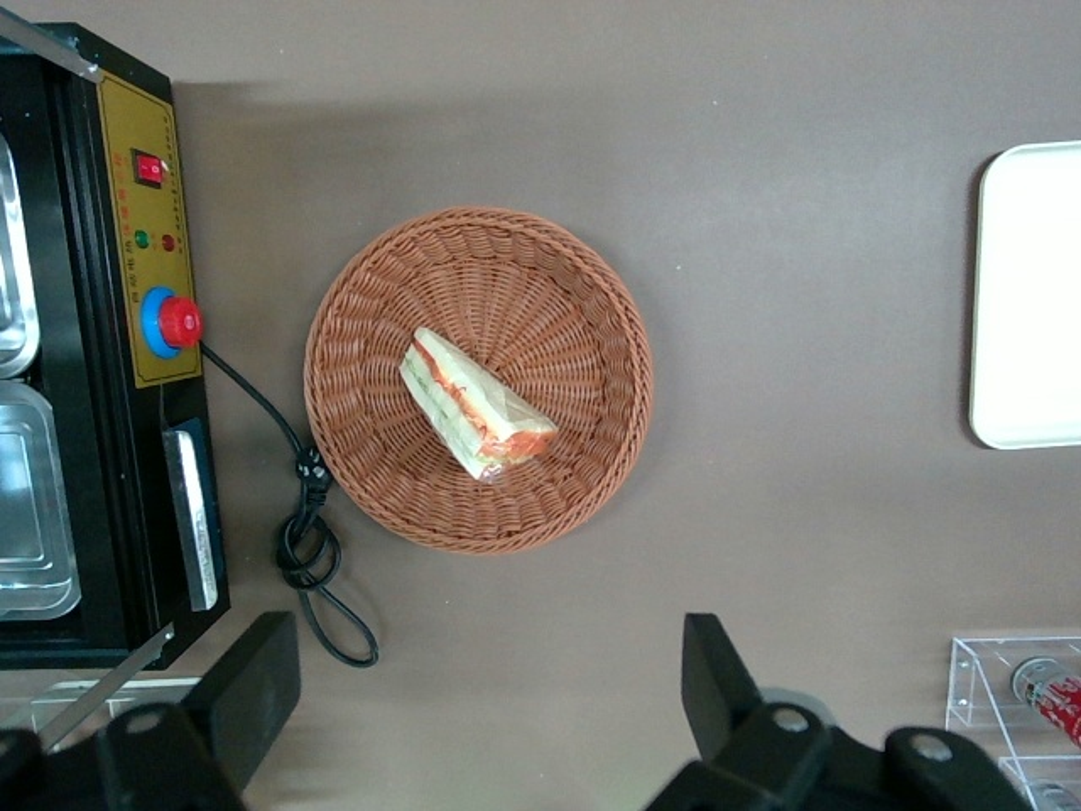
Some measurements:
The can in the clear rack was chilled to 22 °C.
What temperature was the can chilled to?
22 °C
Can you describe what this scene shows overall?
A wrapped sandwich sits in a round woven basket on a plain surface, with a black machine with a gold control panel to its left. A white tray or board is at the right edge, and a clear rack holding a red and silver can is in the lower right corner. Black gripper parts show along the bottom.
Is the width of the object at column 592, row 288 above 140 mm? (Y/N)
Y.
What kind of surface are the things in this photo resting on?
They are resting on a plain, flat, grey-brown surface.
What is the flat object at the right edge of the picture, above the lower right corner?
It is a white, rounded-corner tray or board, partly cut off by the edge of the photo.
